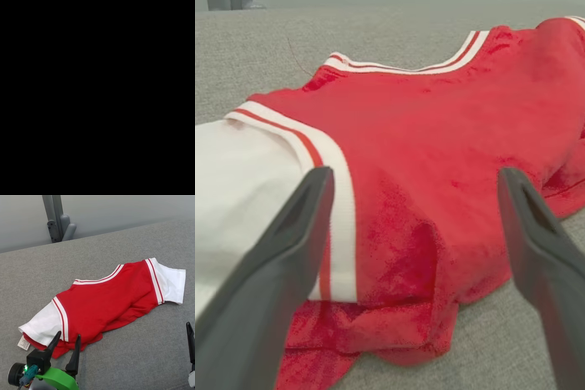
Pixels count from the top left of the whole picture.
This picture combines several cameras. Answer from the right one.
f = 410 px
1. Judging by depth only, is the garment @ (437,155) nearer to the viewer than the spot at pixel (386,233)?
No.
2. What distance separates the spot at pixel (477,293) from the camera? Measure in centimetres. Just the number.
18
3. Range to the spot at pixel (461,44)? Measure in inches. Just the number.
14
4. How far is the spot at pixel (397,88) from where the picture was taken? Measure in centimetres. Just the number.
26
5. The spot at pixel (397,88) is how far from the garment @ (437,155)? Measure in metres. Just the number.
0.10
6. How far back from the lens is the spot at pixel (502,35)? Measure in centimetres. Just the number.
33
